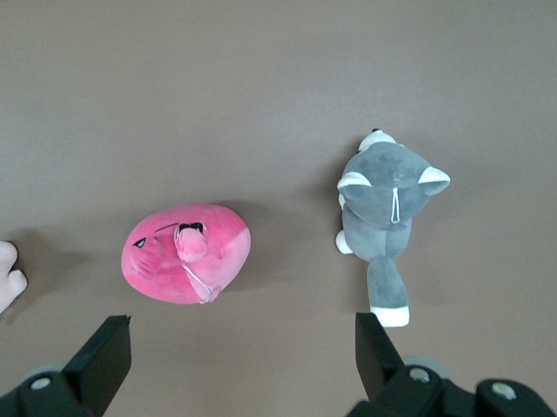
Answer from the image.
What is the fingertip distance to the toy @ (388,182)? Tell me briefly.
0.351 m.
